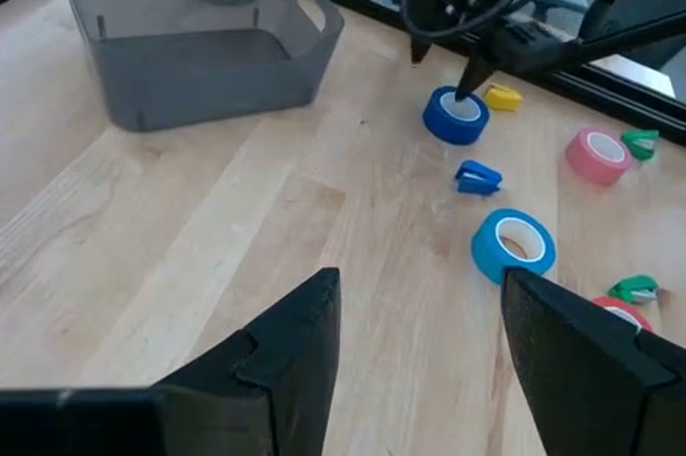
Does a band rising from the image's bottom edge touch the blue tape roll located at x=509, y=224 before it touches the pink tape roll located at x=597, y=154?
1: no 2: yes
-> 2
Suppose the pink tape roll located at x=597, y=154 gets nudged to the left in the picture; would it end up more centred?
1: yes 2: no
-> 1
